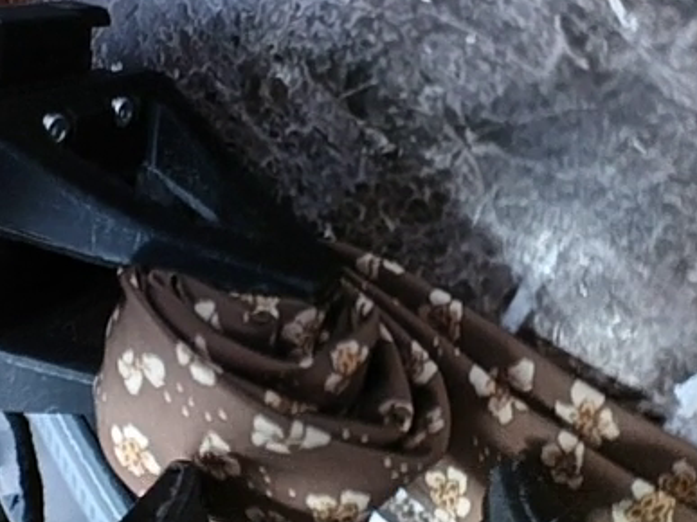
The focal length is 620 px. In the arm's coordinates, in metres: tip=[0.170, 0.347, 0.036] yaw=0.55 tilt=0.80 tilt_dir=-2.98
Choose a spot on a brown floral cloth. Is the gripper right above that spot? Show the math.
Brown floral cloth: pixel (310, 411)
Where the gripper would land: (345, 492)
Offset right in the picture ≈ -0.002 m
Offset up in the picture ≈ 0.019 m
Picture right, in the arm's axes = (cos(yaw), sin(yaw)) = (cos(0.55), sin(0.55)) = (0.853, 0.523)
Picture up, in the arm's axes = (-sin(yaw), cos(yaw)) = (-0.523, 0.853)
Move = offset right × picture right + offset up × picture up = -0.002 × (0.853, 0.523) + 0.019 × (-0.523, 0.853) = (-0.012, 0.015) m
Goal = tip + move = (0.170, 0.347) + (-0.012, 0.015) = (0.158, 0.362) m
Distance to move = √((-0.012)² + 0.015²) = 0.019 m
Lined up (within 0.02 m)? 0.019 < 0.02, so yes
